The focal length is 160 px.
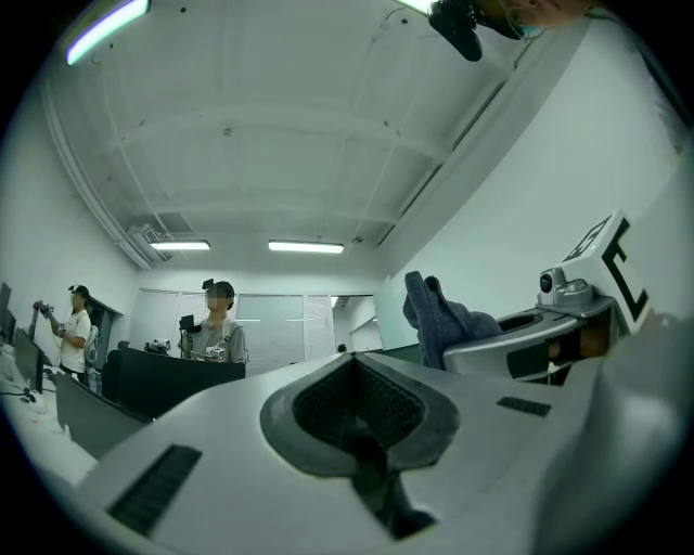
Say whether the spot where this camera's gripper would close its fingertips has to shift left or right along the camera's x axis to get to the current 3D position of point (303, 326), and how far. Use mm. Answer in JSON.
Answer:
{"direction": "left", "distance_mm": 807}

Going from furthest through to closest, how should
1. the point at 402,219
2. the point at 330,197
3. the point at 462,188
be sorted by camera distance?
the point at 402,219, the point at 330,197, the point at 462,188

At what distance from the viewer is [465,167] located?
1744 millimetres

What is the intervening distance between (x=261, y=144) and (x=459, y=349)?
2667 millimetres

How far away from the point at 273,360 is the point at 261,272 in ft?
5.289

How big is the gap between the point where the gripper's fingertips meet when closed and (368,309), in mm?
4616

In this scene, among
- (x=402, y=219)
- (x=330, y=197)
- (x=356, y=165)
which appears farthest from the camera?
(x=402, y=219)

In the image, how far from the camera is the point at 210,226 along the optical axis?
2.657 m

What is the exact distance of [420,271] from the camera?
2.427 meters

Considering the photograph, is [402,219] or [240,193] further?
[402,219]

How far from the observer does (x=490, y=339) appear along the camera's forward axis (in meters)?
0.092

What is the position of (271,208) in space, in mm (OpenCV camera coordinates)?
(-1303, -1079, 2461)

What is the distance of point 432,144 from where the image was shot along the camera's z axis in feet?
5.698

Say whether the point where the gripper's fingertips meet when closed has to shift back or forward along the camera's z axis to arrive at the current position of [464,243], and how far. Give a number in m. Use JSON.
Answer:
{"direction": "forward", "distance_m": 1.568}

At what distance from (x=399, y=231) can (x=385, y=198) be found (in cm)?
78.5

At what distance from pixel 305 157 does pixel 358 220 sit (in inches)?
62.91

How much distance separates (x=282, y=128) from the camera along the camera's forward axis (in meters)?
1.535

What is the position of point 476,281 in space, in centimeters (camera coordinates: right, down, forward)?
(137.9, 8.6, 152.4)

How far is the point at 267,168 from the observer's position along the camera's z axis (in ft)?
6.591

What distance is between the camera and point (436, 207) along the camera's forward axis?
2350mm

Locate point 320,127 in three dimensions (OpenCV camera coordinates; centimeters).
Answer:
(-34.7, -171.0, 151.7)

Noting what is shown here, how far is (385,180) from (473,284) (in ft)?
6.809

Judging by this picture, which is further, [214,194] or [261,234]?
[261,234]

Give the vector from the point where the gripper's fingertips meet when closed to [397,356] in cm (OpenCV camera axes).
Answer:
(9.5, 12.7, 21.7)

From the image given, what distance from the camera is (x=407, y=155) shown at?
2080mm

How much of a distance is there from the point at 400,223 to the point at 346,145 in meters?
1.848

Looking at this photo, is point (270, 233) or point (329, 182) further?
point (270, 233)
